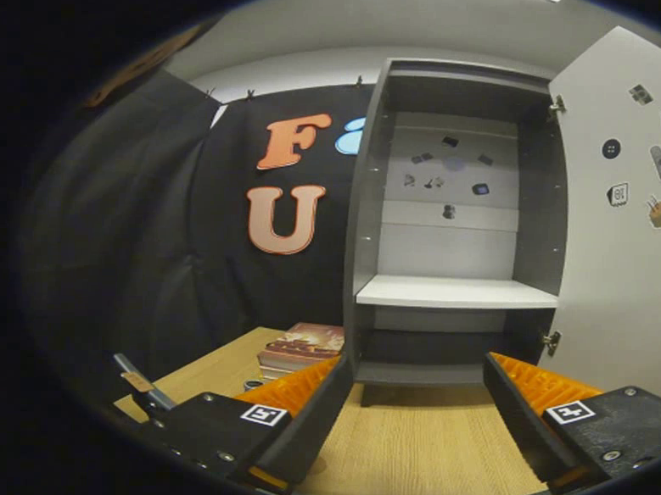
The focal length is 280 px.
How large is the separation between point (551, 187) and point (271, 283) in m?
1.002

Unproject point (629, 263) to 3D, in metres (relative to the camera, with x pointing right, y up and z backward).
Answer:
(0.357, -0.019, -0.175)

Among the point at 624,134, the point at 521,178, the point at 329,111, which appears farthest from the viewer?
the point at 329,111

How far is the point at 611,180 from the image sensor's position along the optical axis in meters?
0.210

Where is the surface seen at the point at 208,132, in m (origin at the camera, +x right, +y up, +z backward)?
(-0.693, 0.655, -1.196)

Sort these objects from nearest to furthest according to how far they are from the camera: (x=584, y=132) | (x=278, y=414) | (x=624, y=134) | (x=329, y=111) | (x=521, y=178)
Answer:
(x=278, y=414)
(x=624, y=134)
(x=584, y=132)
(x=521, y=178)
(x=329, y=111)

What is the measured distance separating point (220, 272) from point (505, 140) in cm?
122.9

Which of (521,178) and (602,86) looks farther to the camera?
(521,178)

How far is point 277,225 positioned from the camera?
41.48 inches

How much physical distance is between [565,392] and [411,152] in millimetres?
781

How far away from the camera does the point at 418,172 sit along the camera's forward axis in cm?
71.8

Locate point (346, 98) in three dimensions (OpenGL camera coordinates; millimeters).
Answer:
(16, 731, -1019)

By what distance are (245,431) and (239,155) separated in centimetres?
125.5

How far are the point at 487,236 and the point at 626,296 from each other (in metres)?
0.503

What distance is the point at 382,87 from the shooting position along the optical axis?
455 millimetres

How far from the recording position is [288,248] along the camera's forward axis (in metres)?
1.038

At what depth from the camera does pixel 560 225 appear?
0.383 meters

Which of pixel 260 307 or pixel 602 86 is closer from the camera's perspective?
pixel 602 86

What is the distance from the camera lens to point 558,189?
1.280 feet

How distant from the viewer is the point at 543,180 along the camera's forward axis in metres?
0.462

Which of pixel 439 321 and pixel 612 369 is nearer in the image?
pixel 612 369

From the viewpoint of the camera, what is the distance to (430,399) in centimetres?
52.7

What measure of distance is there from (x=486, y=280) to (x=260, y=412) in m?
0.705
